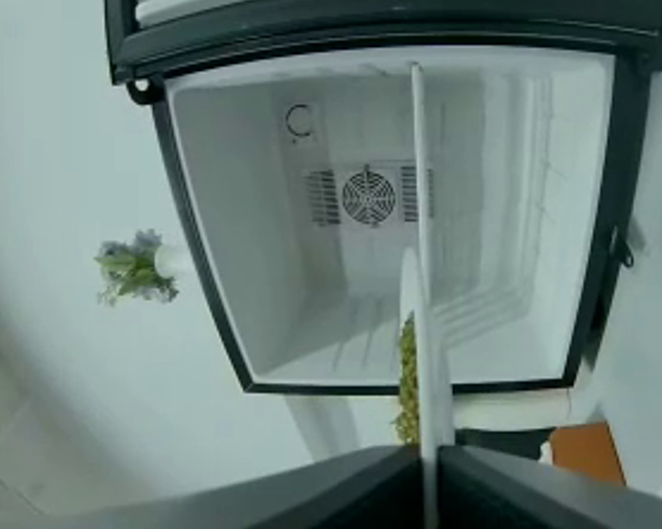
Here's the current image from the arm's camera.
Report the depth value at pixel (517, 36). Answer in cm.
About 24.1 centimetres from the camera.
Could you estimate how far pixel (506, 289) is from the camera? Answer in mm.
Looks like 559 millimetres.
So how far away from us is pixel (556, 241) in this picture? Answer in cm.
I'd estimate 38.0 centimetres.
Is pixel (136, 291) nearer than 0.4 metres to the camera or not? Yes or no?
no
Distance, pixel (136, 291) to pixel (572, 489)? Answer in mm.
727 millimetres
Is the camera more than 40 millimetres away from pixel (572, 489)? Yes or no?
yes
